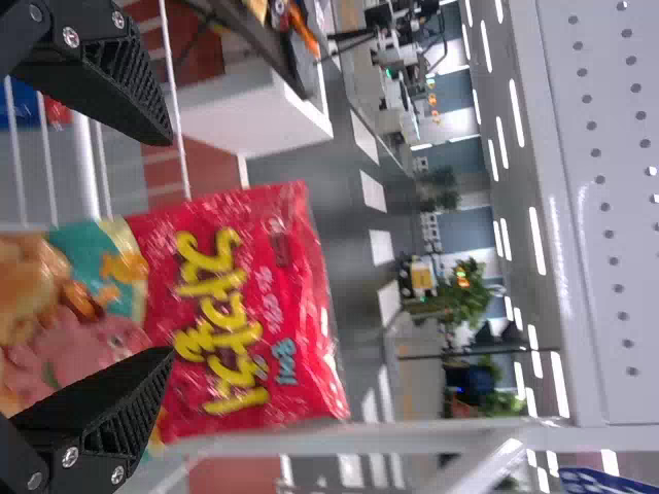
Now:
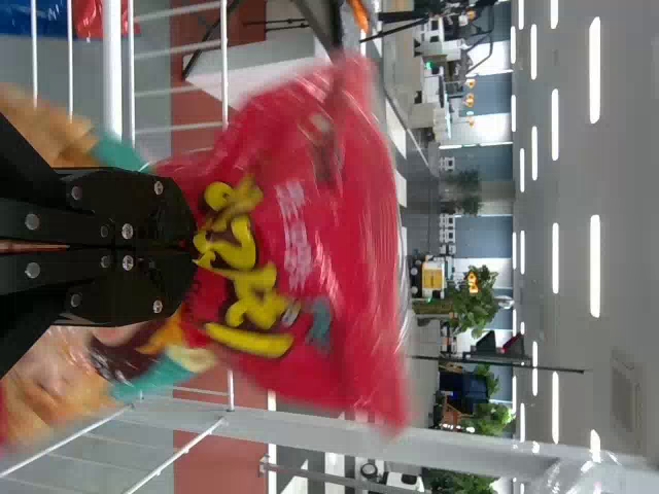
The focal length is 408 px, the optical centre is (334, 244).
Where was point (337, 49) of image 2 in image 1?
[293, 78]
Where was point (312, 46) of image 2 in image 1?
[269, 75]
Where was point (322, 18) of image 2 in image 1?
[275, 52]
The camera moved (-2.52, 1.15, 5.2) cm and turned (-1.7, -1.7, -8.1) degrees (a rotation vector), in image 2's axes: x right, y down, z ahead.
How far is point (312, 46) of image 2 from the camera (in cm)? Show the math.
Same point in image 1: (269, 75)
Lens distortion: small
Corrected for the turn = (269, 75) rotated by (1.7, 1.7, 8.1) degrees = (306, 55)
Parallax in y = 55 − 46 = 9 px, too small to triangulate
Depth ≈ 156.5 cm
